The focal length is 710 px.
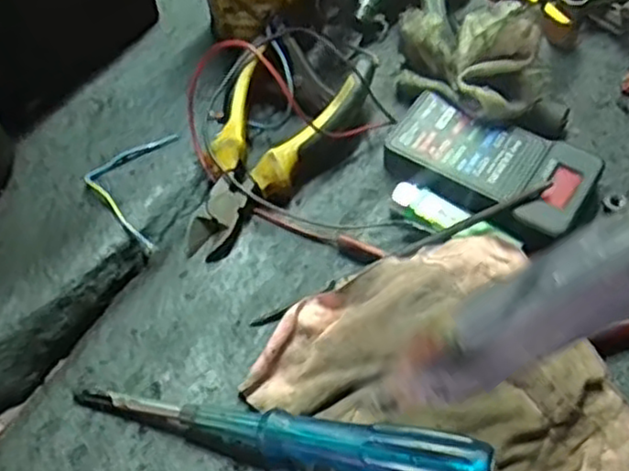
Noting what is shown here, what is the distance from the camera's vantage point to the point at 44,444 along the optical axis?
1.111 feet

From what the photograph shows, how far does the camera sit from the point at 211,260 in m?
0.394

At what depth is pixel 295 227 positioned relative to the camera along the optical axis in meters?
0.404

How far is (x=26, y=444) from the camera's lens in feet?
1.112

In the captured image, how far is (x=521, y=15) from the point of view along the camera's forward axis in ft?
1.312

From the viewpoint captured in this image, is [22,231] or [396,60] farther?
[396,60]

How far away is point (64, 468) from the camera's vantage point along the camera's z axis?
33.2 centimetres

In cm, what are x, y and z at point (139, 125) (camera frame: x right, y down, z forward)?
(-10.2, -6.4, 45.2)

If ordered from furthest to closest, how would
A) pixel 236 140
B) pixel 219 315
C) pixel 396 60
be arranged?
pixel 396 60
pixel 236 140
pixel 219 315

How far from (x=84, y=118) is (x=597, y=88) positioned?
33.0 cm

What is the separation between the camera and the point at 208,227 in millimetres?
400

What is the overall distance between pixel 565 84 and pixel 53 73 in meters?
0.326

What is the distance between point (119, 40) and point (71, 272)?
17.7 cm

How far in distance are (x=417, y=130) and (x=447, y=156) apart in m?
0.026

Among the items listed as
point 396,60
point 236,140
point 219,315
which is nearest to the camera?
point 219,315

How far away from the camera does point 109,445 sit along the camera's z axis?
1.108ft

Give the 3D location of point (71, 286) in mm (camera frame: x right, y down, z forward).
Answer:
(-124, 28, 391)

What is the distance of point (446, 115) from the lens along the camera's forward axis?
42.8cm

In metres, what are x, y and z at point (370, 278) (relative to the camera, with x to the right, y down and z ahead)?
(0.029, 0.022, 0.353)

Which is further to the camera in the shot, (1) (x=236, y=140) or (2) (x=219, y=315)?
(1) (x=236, y=140)

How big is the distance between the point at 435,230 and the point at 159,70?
0.217 metres

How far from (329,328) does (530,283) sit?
17.7cm
